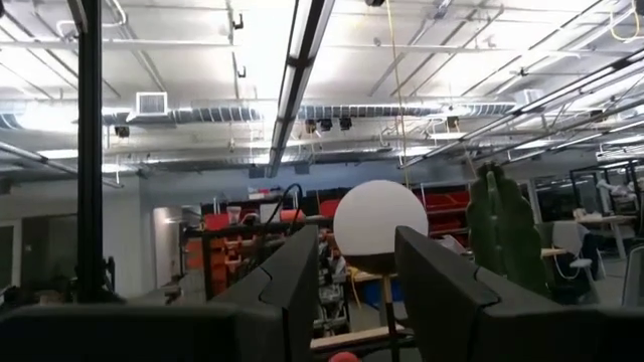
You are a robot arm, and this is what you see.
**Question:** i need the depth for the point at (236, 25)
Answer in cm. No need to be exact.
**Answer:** approx. 281 centimeters

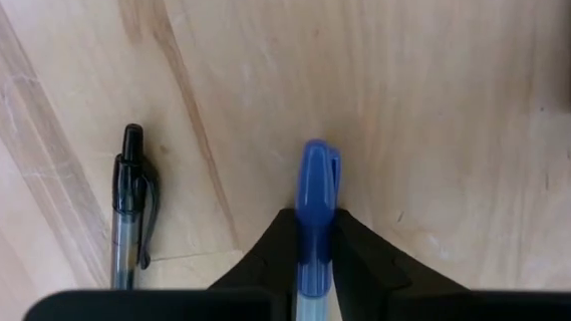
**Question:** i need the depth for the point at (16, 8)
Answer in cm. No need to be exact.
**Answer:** approx. 9 centimeters

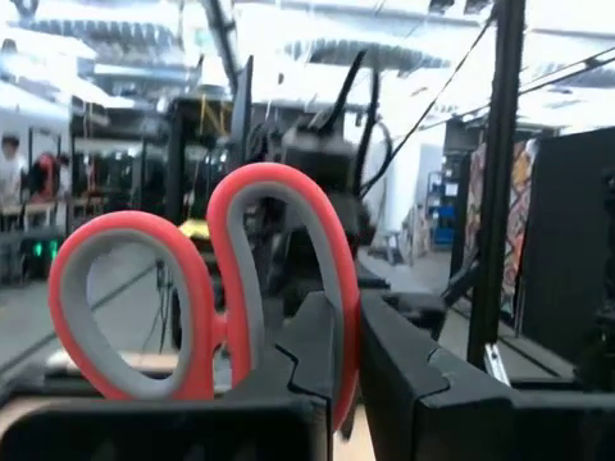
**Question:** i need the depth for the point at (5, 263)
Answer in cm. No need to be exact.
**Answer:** approx. 384 centimeters

